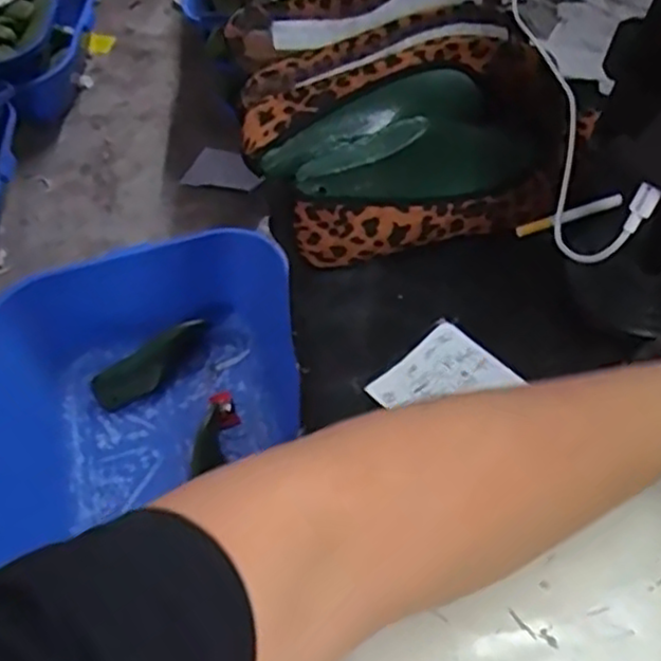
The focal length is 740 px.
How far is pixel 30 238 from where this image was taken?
1.57m

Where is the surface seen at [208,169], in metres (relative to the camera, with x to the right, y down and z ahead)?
(-0.278, -0.367, 1.692)

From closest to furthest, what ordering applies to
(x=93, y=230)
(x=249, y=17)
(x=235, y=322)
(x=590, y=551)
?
(x=590, y=551)
(x=249, y=17)
(x=235, y=322)
(x=93, y=230)

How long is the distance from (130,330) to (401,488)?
1.12 m

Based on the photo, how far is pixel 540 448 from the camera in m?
0.31

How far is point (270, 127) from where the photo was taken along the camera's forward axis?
55.2cm

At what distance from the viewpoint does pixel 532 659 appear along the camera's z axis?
366 mm

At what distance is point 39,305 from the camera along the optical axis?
127.6cm

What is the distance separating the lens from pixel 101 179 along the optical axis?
1.71 meters

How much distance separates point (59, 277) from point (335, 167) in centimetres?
91.1

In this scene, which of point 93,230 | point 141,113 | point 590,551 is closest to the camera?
point 590,551

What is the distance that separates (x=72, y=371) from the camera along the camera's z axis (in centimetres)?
133.8

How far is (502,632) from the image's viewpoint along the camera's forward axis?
373mm

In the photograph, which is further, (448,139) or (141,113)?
(141,113)

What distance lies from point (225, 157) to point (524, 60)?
3.922ft

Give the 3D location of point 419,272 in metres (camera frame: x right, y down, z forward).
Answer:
(0.063, -0.041, 0.525)

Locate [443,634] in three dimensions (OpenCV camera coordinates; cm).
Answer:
(5.7, 15.3, 37.3)

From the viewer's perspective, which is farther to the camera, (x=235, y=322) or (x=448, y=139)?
(x=235, y=322)

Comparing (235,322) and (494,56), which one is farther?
(235,322)

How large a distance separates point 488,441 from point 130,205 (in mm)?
1469

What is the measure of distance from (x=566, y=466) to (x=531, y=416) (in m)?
0.03

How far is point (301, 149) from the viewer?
0.54 m

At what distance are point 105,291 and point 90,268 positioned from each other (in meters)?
0.05
